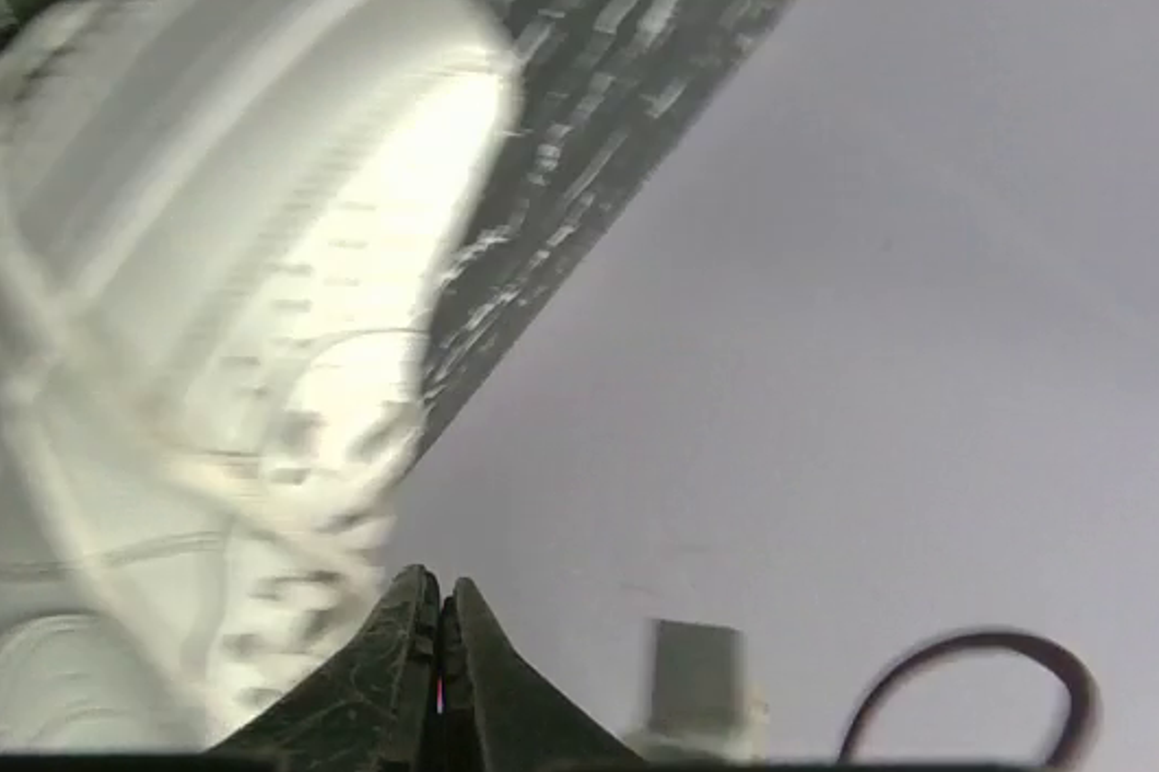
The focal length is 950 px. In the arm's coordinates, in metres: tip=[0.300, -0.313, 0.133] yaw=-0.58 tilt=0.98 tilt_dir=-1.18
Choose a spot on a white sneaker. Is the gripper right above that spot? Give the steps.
White sneaker: pixel (136, 418)
Where the gripper would land: (84, 292)
Error right in the picture ~ -0.011 m, after correcting for the viewing angle (in raw pixels, the point is right of the landing spot)
Error up in the picture ~ -0.016 m
Picture right, in the arm's axes = (cos(yaw), sin(yaw)) = (cos(-0.58), sin(-0.58)) = (0.836, -0.548)
Picture up, in the arm's axes = (-sin(yaw), cos(yaw)) = (0.548, 0.836)
Move = error right * picture right + error up * picture up = -0.011 * (0.836, -0.548) + (-0.016) * (0.548, 0.836) = (-0.018, -0.007) m
Target = tip + move = (0.300, -0.313) + (-0.018, -0.007) = (0.282, -0.320) m
Length of the move = sqrt((-0.018)**2 + (-0.007)**2) = 0.019 m
Lined up (within 0.02 m)? 0.019 < 0.02, so yes
